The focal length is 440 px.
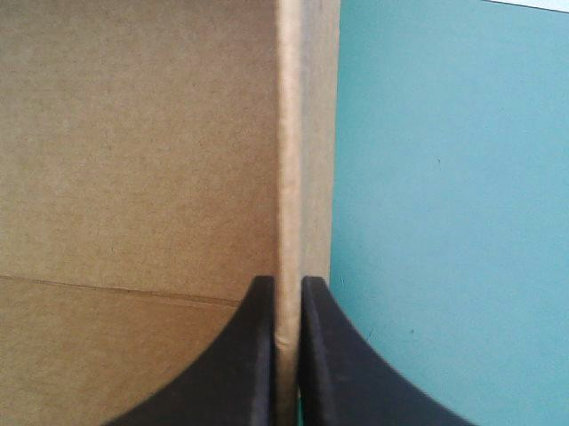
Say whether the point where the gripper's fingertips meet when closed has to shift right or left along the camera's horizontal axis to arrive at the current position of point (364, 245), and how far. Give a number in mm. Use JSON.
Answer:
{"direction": "right", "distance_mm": 78}

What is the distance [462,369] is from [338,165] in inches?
8.75

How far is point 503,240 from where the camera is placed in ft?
1.353

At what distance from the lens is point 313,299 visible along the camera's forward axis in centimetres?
10.3

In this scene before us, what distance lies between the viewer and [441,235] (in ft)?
1.390

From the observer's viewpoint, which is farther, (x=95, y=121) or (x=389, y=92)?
(x=389, y=92)

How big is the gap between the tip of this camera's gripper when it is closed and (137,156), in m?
0.108

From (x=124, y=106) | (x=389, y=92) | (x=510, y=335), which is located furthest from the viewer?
(x=389, y=92)

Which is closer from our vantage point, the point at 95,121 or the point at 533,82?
the point at 95,121

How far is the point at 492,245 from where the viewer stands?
0.412 meters

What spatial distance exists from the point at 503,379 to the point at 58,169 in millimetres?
374

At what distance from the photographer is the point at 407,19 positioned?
1.693 feet

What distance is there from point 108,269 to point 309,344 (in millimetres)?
148

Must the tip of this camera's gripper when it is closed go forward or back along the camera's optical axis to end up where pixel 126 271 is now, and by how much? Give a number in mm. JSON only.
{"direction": "forward", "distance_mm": 82}

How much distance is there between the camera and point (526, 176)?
430 mm

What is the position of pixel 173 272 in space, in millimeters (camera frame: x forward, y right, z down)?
(198, -49, 36)

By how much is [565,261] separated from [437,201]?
0.120 metres

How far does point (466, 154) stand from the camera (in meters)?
0.447

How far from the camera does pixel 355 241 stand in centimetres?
43.5

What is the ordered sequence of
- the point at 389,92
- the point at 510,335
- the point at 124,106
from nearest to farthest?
the point at 124,106 → the point at 510,335 → the point at 389,92

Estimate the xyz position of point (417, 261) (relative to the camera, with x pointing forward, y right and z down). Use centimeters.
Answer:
(41.9, 12.7, 6.6)

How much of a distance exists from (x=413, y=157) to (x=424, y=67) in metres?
0.110

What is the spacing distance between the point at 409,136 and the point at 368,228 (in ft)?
0.361

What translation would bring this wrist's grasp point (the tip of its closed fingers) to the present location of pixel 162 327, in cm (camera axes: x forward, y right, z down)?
(6.2, -5.2, 2.4)

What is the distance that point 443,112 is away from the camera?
0.467m

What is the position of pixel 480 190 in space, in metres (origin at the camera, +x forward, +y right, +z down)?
(0.432, 0.192, -0.002)
